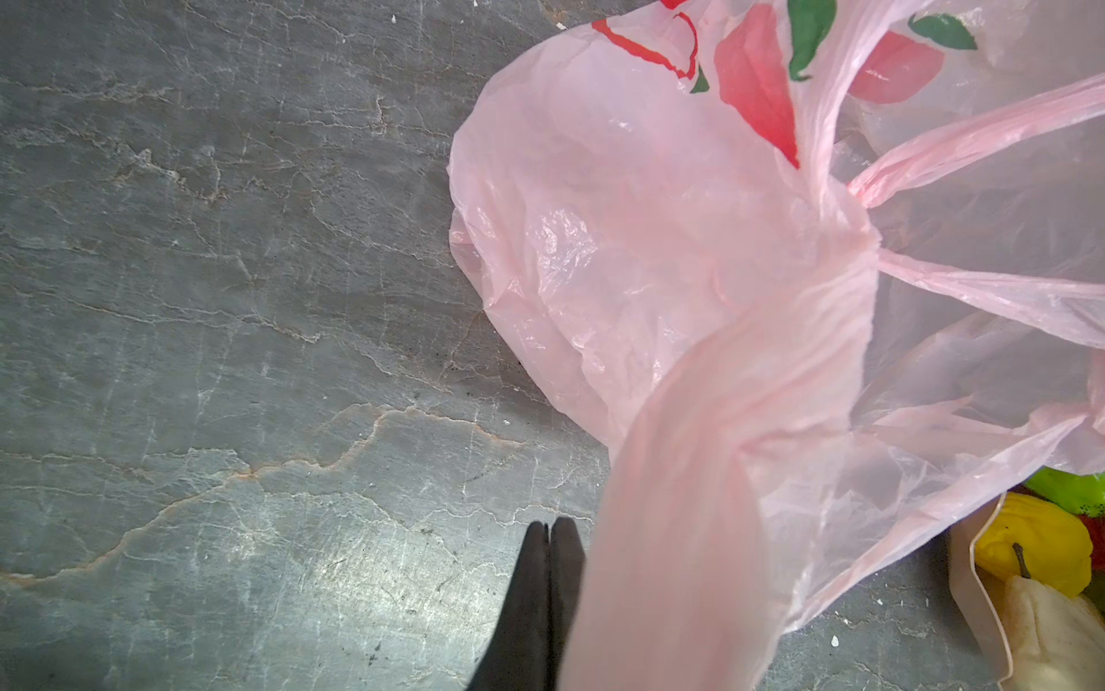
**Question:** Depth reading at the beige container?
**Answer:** 0.293 m

